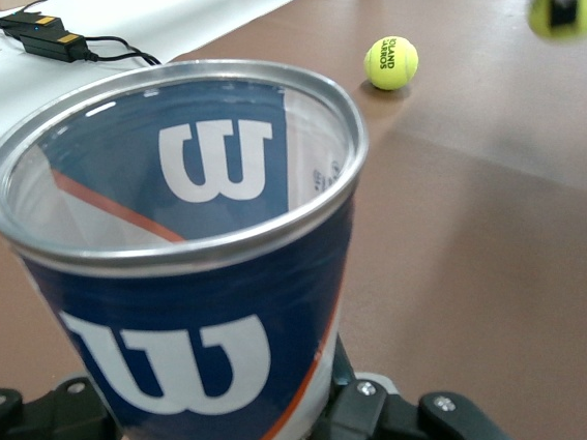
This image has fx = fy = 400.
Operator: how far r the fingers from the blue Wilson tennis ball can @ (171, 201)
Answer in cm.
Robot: I estimate 7.2 cm.
